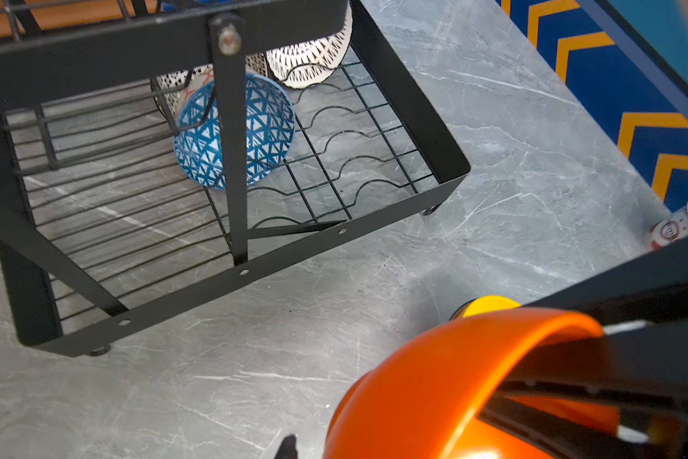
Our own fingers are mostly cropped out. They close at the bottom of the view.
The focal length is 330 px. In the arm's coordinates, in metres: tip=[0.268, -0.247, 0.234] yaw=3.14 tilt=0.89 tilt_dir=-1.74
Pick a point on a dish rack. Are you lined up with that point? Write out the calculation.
Dish rack: pixel (123, 245)
Where the gripper would land if it went straight down: (331, 452)
Gap right in the image: about -0.164 m
Gap up in the image: about 0.156 m
Image right, in the arm's axes = (cos(yaw), sin(yaw)) = (cos(3.14), sin(3.14)) = (-1.000, 0.002)
Image up, in the arm's axes = (-sin(yaw), cos(yaw)) = (-0.002, -1.000)
Move = gap right * image right + gap up * image up = -0.164 * (-1.000, 0.002) + 0.156 * (-0.002, -1.000) = (0.164, -0.156) m
Target = tip + move = (0.268, -0.247) + (0.164, -0.156) = (0.432, -0.403) m
Length of the move = sqrt(0.164^2 + (-0.156)^2) = 0.226 m
Lined up (within 0.02 m)? 0.226 >= 0.02, so no
